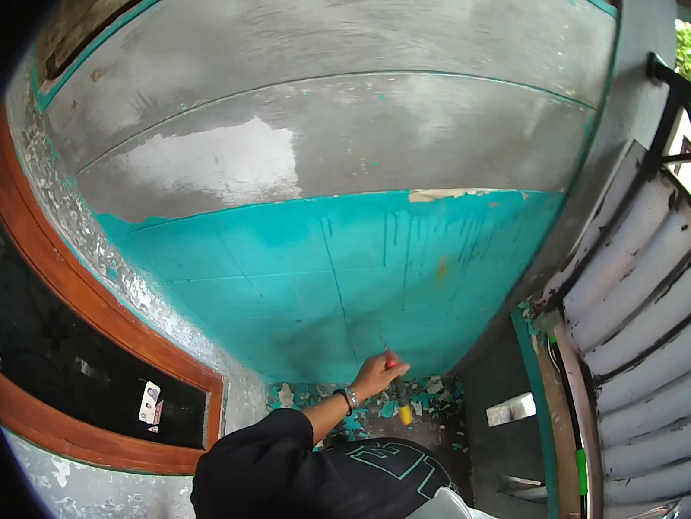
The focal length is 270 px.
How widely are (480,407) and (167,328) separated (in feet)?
4.39

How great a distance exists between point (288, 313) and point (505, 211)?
24.88 inches

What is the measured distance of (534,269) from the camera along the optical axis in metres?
0.58

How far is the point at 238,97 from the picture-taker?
293mm

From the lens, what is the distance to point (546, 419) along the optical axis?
465 mm

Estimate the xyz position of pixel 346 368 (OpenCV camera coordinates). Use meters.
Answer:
(-0.002, 0.514, 1.186)

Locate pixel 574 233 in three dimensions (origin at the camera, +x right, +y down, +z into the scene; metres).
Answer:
(0.553, -0.066, 0.467)

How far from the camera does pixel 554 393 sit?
1.562ft

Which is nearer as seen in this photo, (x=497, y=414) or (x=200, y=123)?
(x=200, y=123)

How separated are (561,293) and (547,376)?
23.7 centimetres

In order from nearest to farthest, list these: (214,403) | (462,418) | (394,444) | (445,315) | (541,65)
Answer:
(541,65) → (394,444) → (445,315) → (214,403) → (462,418)

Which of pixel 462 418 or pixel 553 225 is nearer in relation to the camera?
pixel 553 225

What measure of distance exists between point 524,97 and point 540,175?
0.17 m

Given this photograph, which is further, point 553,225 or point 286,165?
point 553,225

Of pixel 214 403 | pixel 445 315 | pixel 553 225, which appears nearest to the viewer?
pixel 553 225

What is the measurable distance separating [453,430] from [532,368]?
0.89 m

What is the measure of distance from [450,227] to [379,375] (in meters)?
0.35

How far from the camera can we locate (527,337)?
0.62 m

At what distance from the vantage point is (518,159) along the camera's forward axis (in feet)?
1.18

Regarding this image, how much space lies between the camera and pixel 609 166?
0.31 m

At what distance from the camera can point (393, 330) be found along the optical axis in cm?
85.7

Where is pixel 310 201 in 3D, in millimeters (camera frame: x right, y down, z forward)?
(-61, -98, 446)

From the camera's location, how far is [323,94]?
0.30 m
